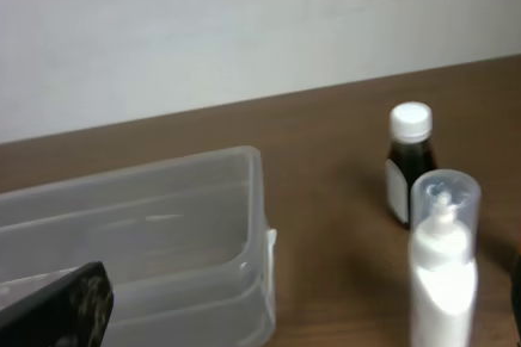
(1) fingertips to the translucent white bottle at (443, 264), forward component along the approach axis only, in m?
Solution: ~0.071 meters.
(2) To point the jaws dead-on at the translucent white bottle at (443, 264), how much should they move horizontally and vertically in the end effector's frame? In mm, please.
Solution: Right 70 millimeters, down 58 millimeters.
